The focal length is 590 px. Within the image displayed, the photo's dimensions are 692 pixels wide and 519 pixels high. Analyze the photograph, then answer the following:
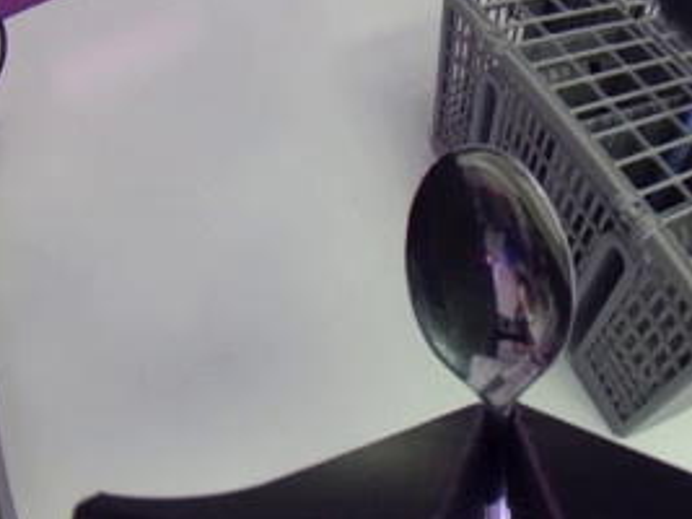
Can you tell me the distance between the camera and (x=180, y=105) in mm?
397

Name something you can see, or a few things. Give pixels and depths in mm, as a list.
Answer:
- spoon (488,291): 92 mm

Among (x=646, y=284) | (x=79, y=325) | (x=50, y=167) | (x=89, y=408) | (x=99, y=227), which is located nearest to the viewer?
(x=646, y=284)

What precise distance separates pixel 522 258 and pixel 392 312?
0.21m

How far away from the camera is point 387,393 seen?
27.5 centimetres

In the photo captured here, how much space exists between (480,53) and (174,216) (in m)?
0.20

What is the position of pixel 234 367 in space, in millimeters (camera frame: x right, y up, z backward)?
(-57, -52, -289)

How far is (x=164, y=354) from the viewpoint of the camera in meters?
0.30

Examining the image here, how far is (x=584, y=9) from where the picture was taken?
238 mm

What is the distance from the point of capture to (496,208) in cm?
9.0

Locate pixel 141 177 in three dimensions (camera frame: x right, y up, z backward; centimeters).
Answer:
(-13.4, 5.1, -36.3)

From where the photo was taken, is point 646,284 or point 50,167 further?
point 50,167

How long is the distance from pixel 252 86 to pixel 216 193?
9.5 centimetres

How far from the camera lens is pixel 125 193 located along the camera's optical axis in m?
0.36

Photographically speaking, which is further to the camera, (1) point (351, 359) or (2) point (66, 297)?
(2) point (66, 297)

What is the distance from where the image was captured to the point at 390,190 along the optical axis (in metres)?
0.34

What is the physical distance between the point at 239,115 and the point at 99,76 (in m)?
0.14

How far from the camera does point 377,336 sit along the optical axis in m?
0.29
